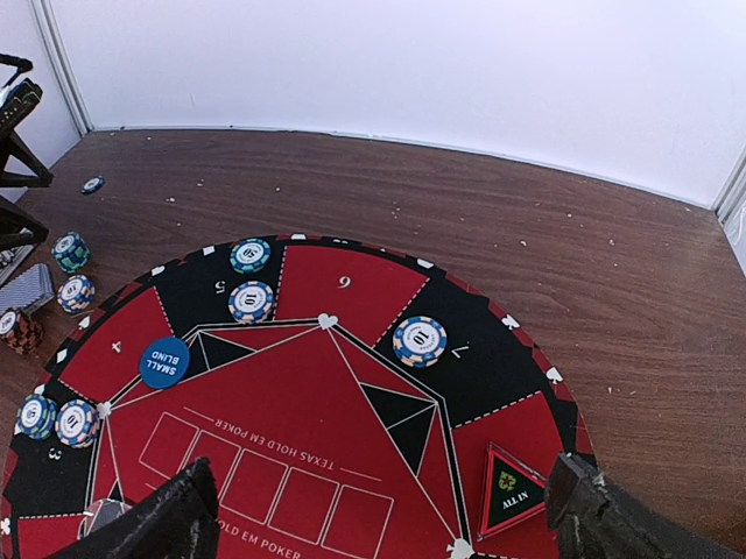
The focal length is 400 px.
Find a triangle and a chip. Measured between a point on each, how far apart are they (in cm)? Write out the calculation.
Triangle: at (392, 407), depth ≈ 27.4 cm
Chip: at (421, 338), depth ≈ 30.0 cm
Offset in the image plane ≈ 5.2 cm
Depth offset = 30.0 - 27.4 = 2.6 cm
Total distance = √(offset in the image plane² + depth offset²) = √(5.2² + 2.6²) = 5.8 cm
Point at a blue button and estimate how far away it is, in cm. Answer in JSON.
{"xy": [164, 363], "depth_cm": 28.8}
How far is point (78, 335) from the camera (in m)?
0.304
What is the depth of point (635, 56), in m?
0.363
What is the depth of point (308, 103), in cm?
52.8
